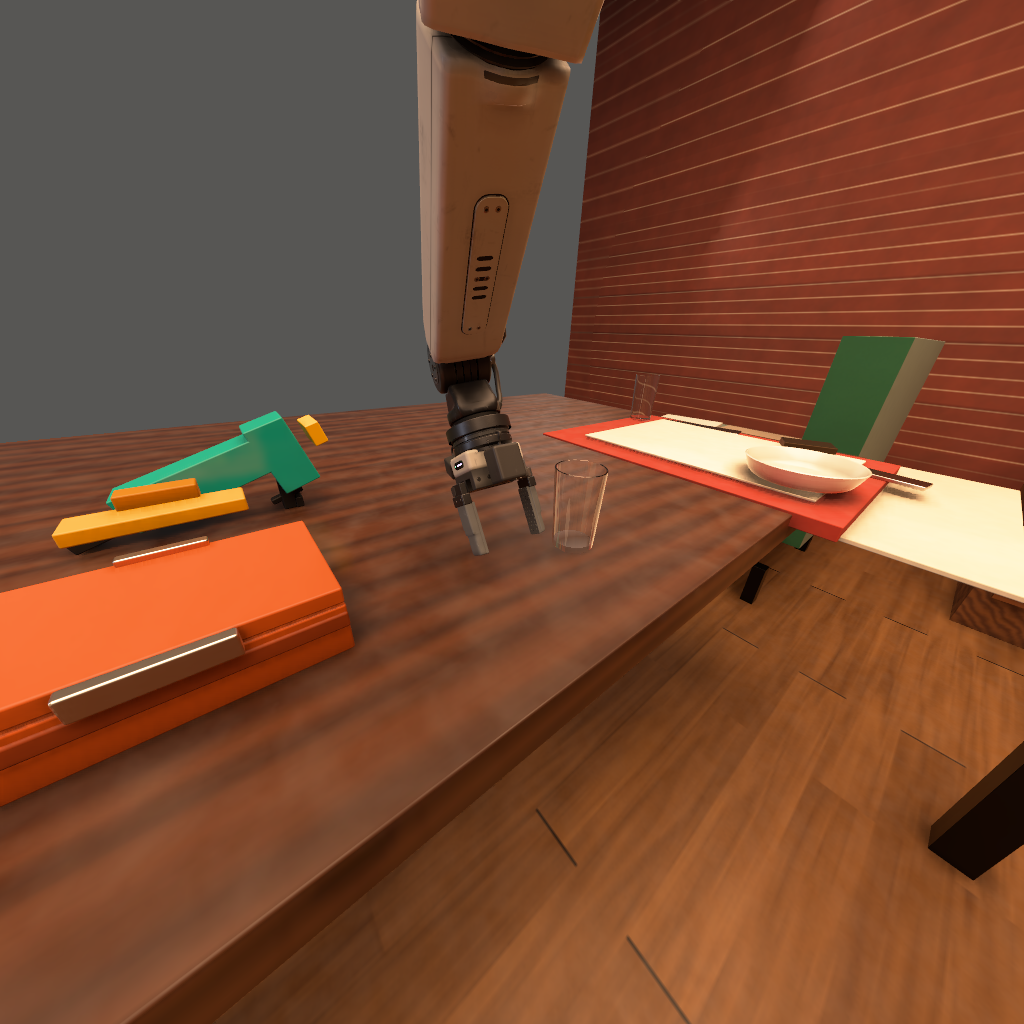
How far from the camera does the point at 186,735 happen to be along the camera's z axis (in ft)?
0.745

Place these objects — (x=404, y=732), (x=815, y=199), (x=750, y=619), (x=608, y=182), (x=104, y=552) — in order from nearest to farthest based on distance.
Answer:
(x=404, y=732), (x=104, y=552), (x=750, y=619), (x=815, y=199), (x=608, y=182)

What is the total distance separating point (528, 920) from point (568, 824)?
18.4cm

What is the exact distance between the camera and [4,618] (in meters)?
0.233

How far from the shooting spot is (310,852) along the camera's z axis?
179mm

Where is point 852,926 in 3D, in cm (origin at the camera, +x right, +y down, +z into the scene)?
(67.1, 81.6, 70.7)

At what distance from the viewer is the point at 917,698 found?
1.172 metres

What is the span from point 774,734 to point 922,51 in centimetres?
312.5

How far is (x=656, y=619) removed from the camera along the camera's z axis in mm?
336

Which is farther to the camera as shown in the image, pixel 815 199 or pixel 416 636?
pixel 815 199

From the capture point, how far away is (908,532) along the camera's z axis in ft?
1.765

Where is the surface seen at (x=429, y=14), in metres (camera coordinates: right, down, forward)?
(-0.033, -0.200, 0.144)

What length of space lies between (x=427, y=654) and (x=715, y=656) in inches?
53.35

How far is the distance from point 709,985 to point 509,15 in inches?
47.42

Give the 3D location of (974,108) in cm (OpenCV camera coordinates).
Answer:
(209.8, -183.0, 162.9)

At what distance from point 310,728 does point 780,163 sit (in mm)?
3440

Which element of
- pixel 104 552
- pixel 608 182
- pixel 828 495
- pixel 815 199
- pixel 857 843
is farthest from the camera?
pixel 608 182

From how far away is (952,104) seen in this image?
1669 mm

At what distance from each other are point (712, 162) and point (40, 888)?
147.06 inches

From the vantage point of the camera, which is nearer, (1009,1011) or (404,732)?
(404,732)

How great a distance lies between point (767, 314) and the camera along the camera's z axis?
2.399m

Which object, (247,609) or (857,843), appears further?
(857,843)

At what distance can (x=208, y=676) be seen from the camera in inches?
9.02
